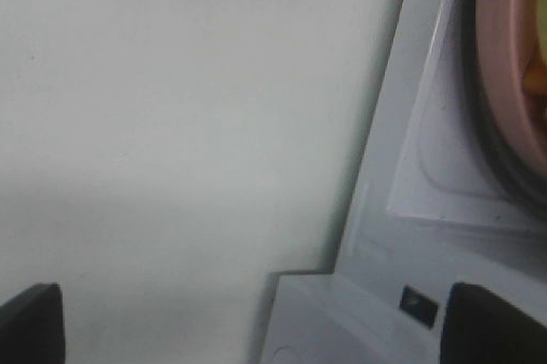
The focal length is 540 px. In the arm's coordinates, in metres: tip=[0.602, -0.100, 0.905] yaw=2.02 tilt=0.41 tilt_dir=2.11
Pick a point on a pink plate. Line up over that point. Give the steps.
Pink plate: at (507, 36)
Going straight down, the gripper lands at: (115, 149)
Gap right in the picture ~ 0.162 m
Gap up in the picture ~ 0.054 m
Picture right, in the arm's axes = (cos(yaw), sin(yaw)) = (cos(2.02), sin(2.02)) = (-0.434, 0.901)
Picture up, in the arm's axes = (-sin(yaw), cos(yaw)) = (-0.901, -0.434)
Move = gap right * picture right + gap up * picture up = 0.162 * (-0.434, 0.901) + 0.054 * (-0.901, -0.434) = (-0.119, 0.123) m
Goal = tip + move = (0.602, -0.100) + (-0.119, 0.123) = (0.483, 0.023) m
Length of the move = sqrt((-0.119)**2 + 0.123**2) = 0.171 m
Already lined up (within 0.02 m)? 0.171 >= 0.02, so no
